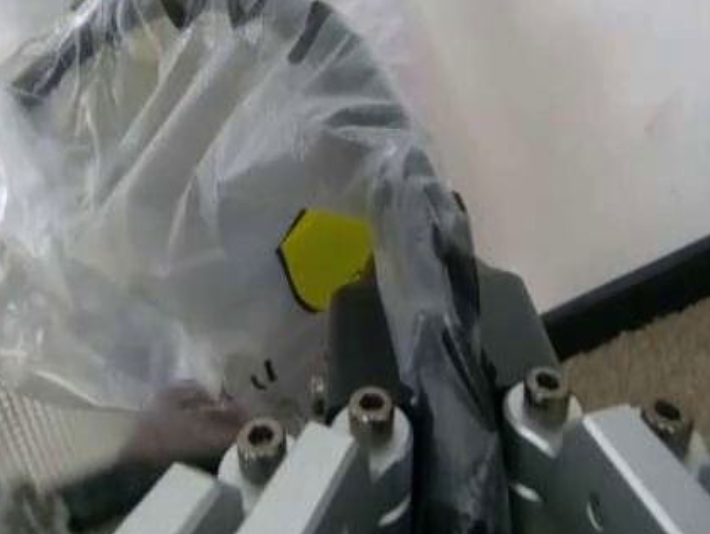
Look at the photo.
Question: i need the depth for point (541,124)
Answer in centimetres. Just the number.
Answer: 43.2

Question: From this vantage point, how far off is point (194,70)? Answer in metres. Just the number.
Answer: 0.142

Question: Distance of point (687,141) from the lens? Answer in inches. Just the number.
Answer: 17.5

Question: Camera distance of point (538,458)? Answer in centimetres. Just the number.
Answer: 8.5

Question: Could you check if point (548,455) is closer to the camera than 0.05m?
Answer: no

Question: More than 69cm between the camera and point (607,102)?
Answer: no

